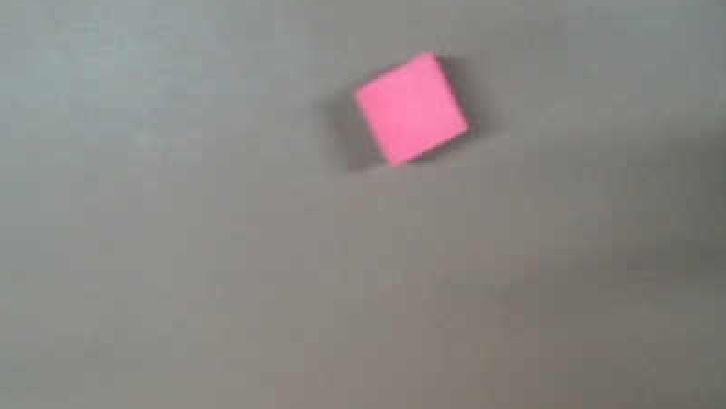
true width of the pink cube @ <409, 105> ... 6.1 cm
